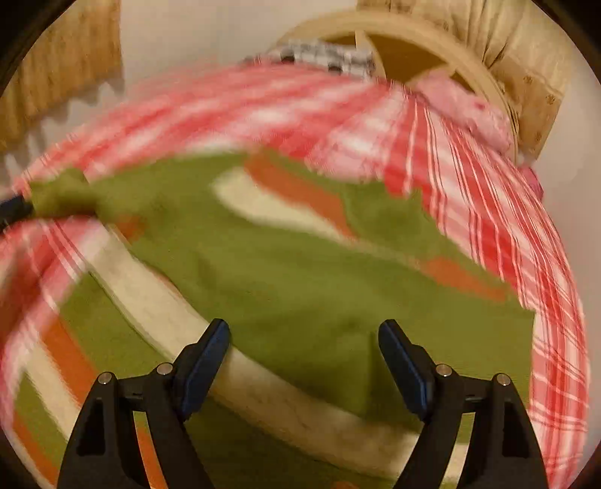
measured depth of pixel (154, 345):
0.12 metres.
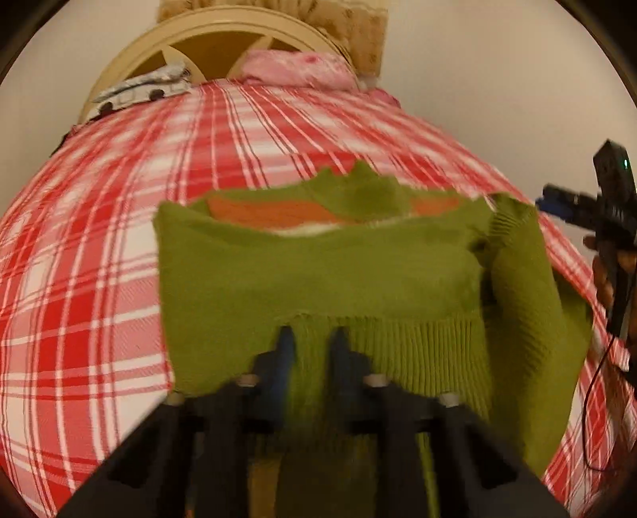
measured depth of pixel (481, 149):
1.19 metres.
